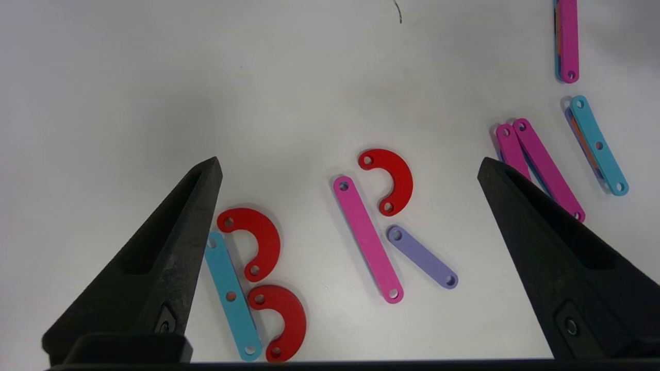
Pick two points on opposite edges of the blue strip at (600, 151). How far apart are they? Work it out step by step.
Actual size ≈ 11.9 cm
Edges: (574, 97), (622, 195)
Apparent size = √((622 - 574)² + (195 - 97)²) = 109 px
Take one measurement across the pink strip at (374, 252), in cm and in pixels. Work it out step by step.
Actual size ≈ 13.1 cm
Edges: (339, 177), (397, 302)
Apparent size = √((397 - 339)² + (302 - 177)²) = 138 px
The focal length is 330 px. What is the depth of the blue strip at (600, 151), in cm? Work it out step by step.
Distance from the camera = focal length × actual size / apparent size = 330 × 11.9 / 109 = 36.0 cm
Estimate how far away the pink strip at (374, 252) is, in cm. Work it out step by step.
Distance from the camera = focal length × actual size / apparent size = 330 × 13.1 / 138 = 31.3 cm
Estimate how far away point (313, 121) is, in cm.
33.5
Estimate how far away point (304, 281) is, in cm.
31.9
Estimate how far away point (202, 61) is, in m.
0.33
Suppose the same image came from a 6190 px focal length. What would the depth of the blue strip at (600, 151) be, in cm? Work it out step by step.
Distance from the camera = focal length × actual size / apparent size = 6190 × 11.9 / 109 = 675.8 cm
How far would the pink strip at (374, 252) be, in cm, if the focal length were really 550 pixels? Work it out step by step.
Distance from the camera = focal length × actual size / apparent size = 550 × 13.1 / 138 = 52.2 cm
